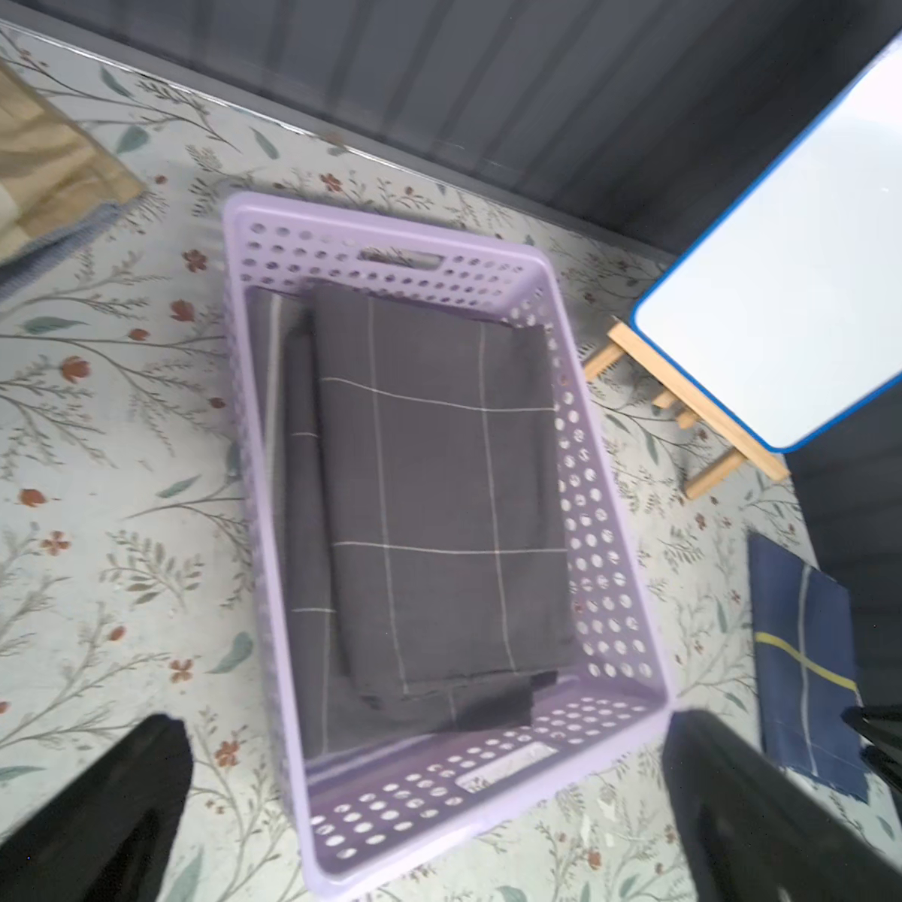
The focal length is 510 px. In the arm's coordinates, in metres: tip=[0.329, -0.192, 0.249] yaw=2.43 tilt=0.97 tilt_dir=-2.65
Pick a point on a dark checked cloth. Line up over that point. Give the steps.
Dark checked cloth: pixel (434, 386)
Spot straight below the gripper: (229, 702)
Offset right in the image ≈ 0.103 m
Offset up in the image ≈ 0.189 m
Image right, in the arm's axes = (cos(yaw), sin(yaw)) = (cos(2.43), sin(2.43)) = (-0.757, 0.653)
Image up, in the arm's axes = (-sin(yaw), cos(yaw)) = (-0.653, -0.757)
Move = offset right · image right + offset up · image up = 0.103 · (-0.757, 0.653) + 0.189 · (-0.653, -0.757) = (-0.201, -0.076) m
Target = tip + move = (0.329, -0.192) + (-0.201, -0.076) = (0.128, -0.268) m
Distance to move = √((-0.201)² + (-0.076)²) = 0.215 m
Already lined up (within 0.02 m)? 0.215 ≥ 0.02, so no
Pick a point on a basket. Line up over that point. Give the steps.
Basket: pixel (385, 806)
Spot straight below the gripper: (229, 702)
Offset right in the image ≈ 0.083 m
Offset up in the image ≈ -0.049 m
Image right, in the arm's axes = (cos(yaw), sin(yaw)) = (cos(2.43), sin(2.43)) = (-0.757, 0.653)
Image up, in the arm's axes = (-sin(yaw), cos(yaw)) = (-0.653, -0.757)
Move = offset right · image right + offset up · image up = 0.083 · (-0.757, 0.653) + (-0.049) · (-0.653, -0.757) = (-0.031, 0.091) m
Target = tip + move = (0.329, -0.192) + (-0.031, 0.091) = (0.298, -0.101) m
Distance to move = √((-0.031)² + 0.091²) = 0.096 m
Already lined up (within 0.02 m)? 0.096 ≥ 0.02, so no
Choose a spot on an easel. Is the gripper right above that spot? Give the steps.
Easel: pixel (625, 346)
Spot straight below the gripper: (229, 702)
Offset right in the image ≈ 0.279 m
Offset up in the image ≈ 0.260 m
Image right, in the arm's axes = (cos(yaw), sin(yaw)) = (cos(2.43), sin(2.43)) = (-0.757, 0.653)
Image up, in the arm's axes = (-sin(yaw), cos(yaw)) = (-0.653, -0.757)
Move = offset right · image right + offset up · image up = 0.279 · (-0.757, 0.653) + 0.260 · (-0.653, -0.757) = (-0.381, -0.015) m
Target = tip + move = (0.329, -0.192) + (-0.381, -0.015) = (-0.052, -0.207) m
Distance to move = √((-0.381)² + (-0.015)²) = 0.381 m
Lined up (within 0.02 m)? 0.381 ≥ 0.02, so no
